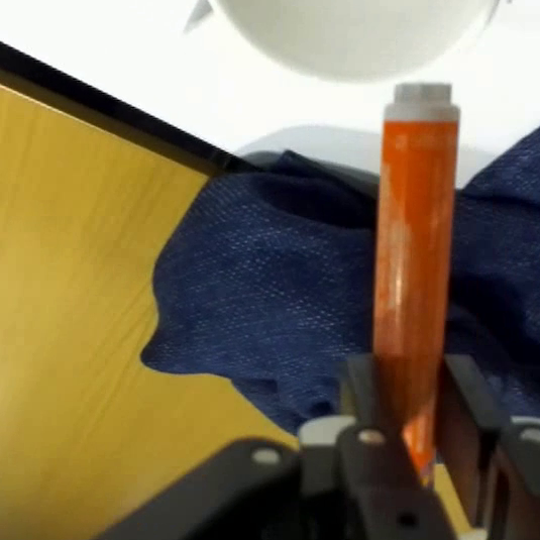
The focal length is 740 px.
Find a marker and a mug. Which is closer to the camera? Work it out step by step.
Marker: pixel (417, 240), depth ≈ 15.1 cm
Mug: pixel (357, 13), depth ≈ 26.1 cm
Comparison: 15.1 < 26.1
Closer to the camera: marker
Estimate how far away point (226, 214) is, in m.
0.419
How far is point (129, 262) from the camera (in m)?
0.590
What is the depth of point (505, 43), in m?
0.334
